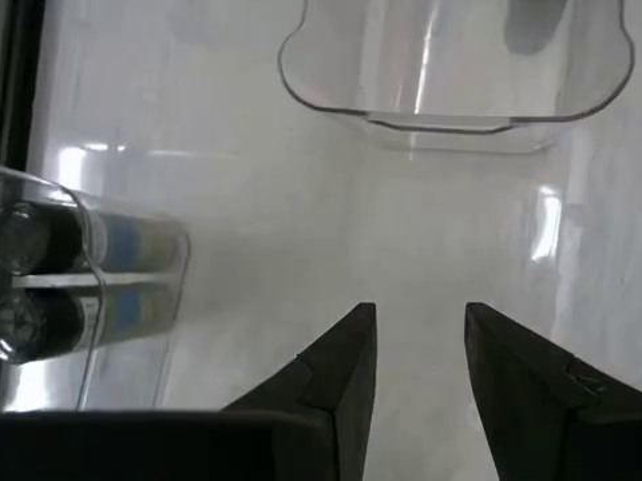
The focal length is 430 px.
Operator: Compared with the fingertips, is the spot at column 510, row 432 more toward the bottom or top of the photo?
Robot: Bottom
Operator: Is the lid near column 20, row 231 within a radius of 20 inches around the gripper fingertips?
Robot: Yes
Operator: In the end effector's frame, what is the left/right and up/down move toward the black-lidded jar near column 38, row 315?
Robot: Left by 8.1 inches, then down by 2.6 inches
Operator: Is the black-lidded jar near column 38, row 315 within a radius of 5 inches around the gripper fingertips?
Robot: No
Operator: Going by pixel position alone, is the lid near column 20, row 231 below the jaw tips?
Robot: No
